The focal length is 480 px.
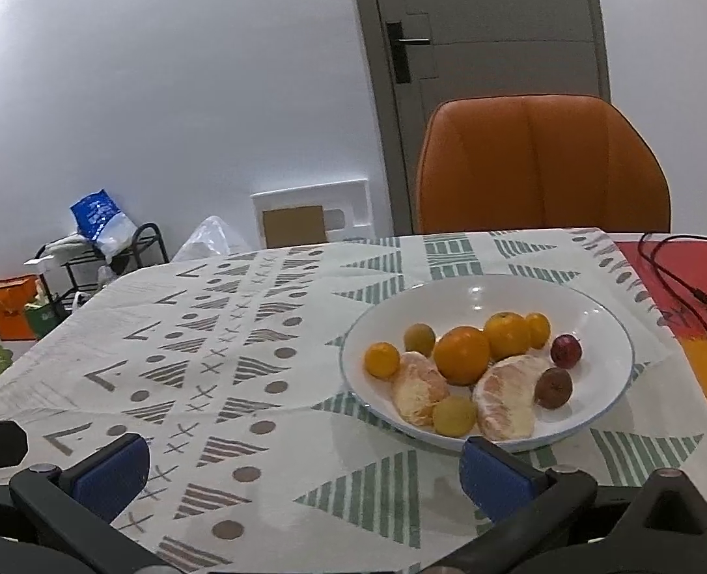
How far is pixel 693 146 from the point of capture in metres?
1.012

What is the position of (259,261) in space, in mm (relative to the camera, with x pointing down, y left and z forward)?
(-34, 122, 628)

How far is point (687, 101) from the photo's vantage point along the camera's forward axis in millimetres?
988

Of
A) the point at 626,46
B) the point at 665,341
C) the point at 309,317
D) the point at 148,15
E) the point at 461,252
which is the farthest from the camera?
the point at 148,15

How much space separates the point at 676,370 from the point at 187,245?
5.695 ft

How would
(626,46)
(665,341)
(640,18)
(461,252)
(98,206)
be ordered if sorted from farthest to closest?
(98,206) → (626,46) → (640,18) → (461,252) → (665,341)

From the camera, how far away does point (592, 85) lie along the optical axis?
151.6 centimetres

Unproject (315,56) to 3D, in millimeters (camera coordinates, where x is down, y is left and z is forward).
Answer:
(-838, 120, 1625)

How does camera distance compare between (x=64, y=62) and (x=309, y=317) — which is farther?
(x=64, y=62)

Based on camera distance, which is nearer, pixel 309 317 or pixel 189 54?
pixel 309 317

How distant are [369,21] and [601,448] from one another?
5.428 feet

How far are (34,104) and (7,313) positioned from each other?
3.707ft

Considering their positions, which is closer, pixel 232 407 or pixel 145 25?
pixel 232 407

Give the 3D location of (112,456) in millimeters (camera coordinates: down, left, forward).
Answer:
(41, 59, 103)

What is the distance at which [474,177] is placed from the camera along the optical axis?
791 mm

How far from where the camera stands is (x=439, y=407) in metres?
0.286

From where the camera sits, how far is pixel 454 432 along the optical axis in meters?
0.275

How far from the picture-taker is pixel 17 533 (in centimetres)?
6.6

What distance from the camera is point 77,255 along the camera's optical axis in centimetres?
192.2

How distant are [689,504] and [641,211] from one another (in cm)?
82.5

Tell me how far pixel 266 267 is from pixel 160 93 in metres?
1.512

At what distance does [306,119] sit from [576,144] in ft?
3.808

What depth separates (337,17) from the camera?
1.554m
